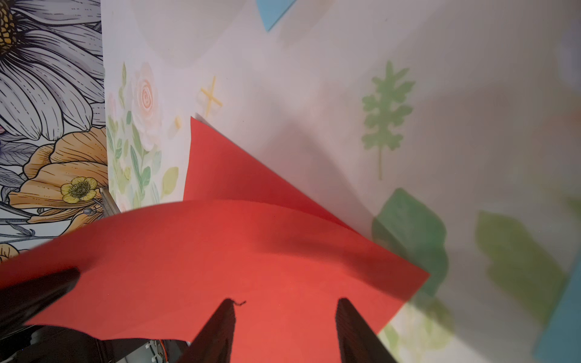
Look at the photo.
(1) Compare the depth of point [352, 228] and point [489, 145]. Which is farther?
Solution: Point [352, 228].
(2) Point [216, 140] or point [368, 41]: which one is nearer the camera?
Solution: Point [368, 41].
(3) From the camera, how far is point [434, 338]? (in cm)
Solution: 9.6 cm.
(4) What depth does the camera see point [356, 25] at? (in cm)
Solution: 9.6 cm.
